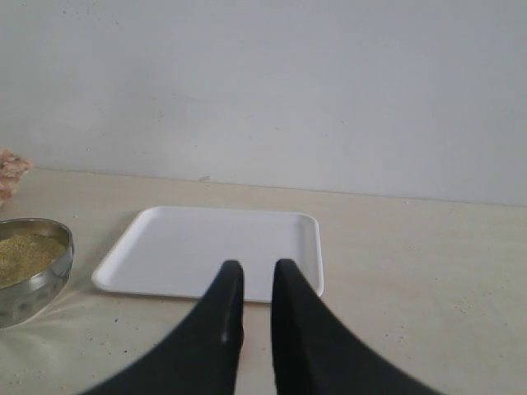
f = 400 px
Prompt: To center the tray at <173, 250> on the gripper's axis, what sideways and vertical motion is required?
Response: Left 11.0 centimetres / down 19.5 centimetres

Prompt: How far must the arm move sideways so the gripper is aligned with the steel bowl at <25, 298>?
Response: Left 21.1 centimetres

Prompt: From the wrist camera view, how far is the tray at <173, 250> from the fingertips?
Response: Roughly 42.4 centimetres

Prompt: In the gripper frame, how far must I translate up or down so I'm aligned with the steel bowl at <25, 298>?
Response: Down 15.7 centimetres

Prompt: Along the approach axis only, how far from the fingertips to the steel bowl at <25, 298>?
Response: Roughly 21.1 centimetres

